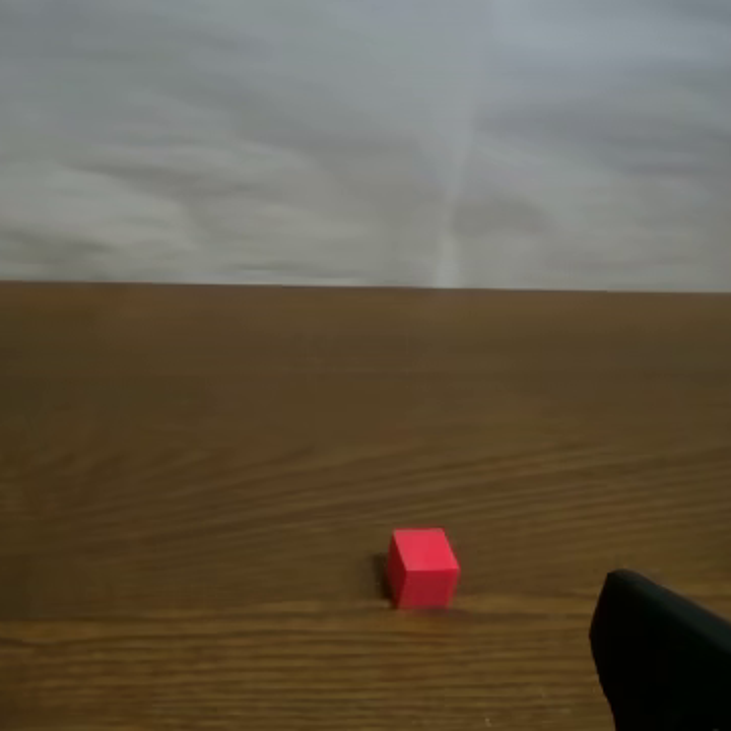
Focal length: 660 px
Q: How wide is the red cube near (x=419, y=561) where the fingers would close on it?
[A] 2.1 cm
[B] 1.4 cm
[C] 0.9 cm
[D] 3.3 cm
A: D
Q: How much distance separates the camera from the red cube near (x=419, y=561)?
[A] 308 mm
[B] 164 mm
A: A
